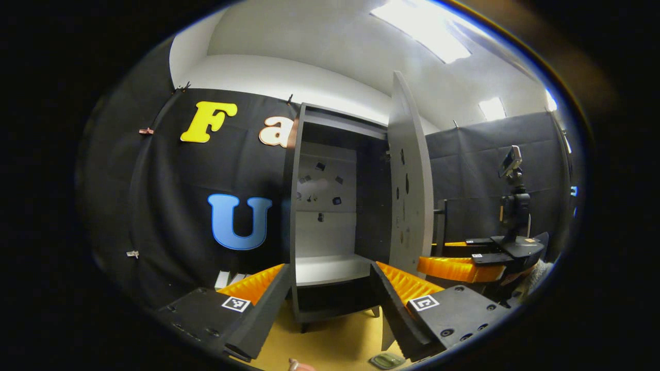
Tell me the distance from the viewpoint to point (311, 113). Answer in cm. Around 52.0 cm.
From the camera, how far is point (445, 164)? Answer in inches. Around 40.8 in.
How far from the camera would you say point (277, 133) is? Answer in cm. Around 89.3 cm.
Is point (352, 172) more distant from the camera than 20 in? Yep.
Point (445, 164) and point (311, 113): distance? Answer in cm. Around 110.0 cm.
